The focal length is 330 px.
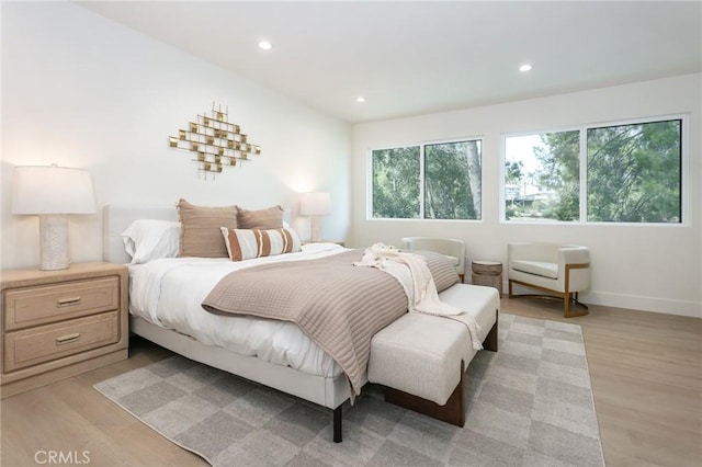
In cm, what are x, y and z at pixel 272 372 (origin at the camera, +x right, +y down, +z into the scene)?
(-41, 72, 175)

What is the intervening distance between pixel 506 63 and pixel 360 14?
5.41 feet

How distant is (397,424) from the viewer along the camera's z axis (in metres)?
1.71

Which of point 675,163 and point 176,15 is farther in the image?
point 675,163

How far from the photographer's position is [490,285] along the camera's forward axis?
4.23 m

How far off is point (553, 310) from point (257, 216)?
3.41 meters

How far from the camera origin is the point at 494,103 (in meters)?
4.53

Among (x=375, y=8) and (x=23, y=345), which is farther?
(x=375, y=8)

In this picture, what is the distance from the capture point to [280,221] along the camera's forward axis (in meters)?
3.49

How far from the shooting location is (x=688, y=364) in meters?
2.40

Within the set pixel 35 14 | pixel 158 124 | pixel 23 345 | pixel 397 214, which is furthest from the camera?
pixel 397 214

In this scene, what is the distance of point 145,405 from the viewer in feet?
6.08

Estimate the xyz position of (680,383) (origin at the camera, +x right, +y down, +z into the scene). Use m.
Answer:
(2.11, 0.96, 2.14)

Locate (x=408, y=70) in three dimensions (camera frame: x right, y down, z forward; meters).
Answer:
(0.60, -1.71, 3.50)

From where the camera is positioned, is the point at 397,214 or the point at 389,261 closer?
the point at 389,261

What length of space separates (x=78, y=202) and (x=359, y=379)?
2181 mm

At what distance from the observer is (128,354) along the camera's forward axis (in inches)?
97.8

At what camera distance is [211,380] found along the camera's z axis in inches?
84.4

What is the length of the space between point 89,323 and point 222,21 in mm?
2429

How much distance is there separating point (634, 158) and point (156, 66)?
5.16m

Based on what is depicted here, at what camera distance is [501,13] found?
8.19 ft

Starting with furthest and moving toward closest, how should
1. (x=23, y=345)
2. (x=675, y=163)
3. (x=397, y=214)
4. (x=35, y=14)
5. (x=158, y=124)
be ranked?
(x=397, y=214) > (x=675, y=163) > (x=158, y=124) > (x=35, y=14) > (x=23, y=345)

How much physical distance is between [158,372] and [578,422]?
253cm
